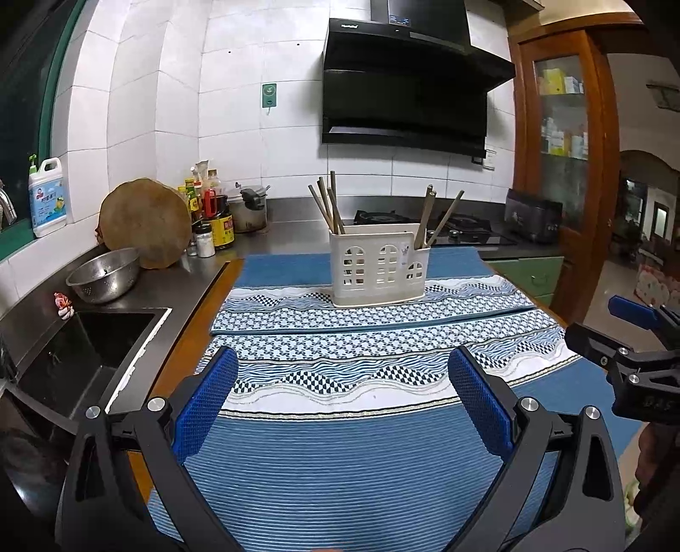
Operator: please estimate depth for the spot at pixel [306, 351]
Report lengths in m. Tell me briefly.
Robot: The spot at pixel [306, 351] sits 0.385 m from the camera.
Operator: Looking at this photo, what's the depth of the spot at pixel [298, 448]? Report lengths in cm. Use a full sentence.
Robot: Seen from the camera, the spot at pixel [298, 448] lies at a depth of 23.6 cm.
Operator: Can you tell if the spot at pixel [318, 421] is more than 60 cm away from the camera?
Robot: Nope.
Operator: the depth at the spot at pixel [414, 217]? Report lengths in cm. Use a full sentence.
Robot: Relative to the camera, the spot at pixel [414, 217] sits at a depth of 134.3 cm.
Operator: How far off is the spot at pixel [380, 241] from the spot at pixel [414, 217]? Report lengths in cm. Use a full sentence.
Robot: Taking depth into account, the spot at pixel [414, 217] and the spot at pixel [380, 241] are 97.8 cm apart.
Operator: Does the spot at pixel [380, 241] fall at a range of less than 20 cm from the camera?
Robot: Nope.
